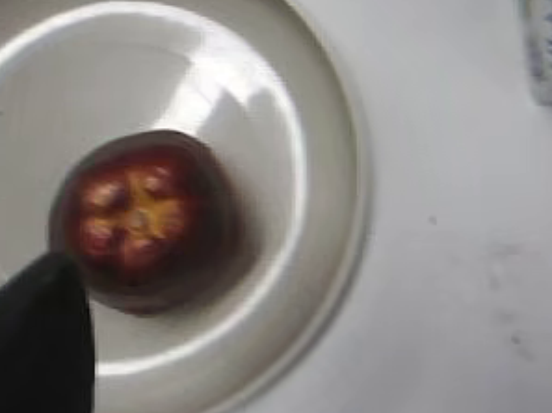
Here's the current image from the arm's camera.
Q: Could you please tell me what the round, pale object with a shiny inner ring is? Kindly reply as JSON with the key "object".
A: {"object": "plate"}
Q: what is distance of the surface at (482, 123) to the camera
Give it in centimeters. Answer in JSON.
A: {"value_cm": 37.9}
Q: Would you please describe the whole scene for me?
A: A pale round plate, partly out of frame, rests on a whitish surface with a few small dark marks. On the plate is a dark red, rounded item with a yellowish, star-like pattern on its top. A black shape, probably part of the gripper, enters at the lower left, and the edge of another object shows at the upper right.
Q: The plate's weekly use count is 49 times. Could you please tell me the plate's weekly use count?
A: 49 times
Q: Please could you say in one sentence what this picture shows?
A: It shows a slightly blurry view of a dark red, rounded item with a yellowish centre on a pale plate, with a black shape at the lower left.
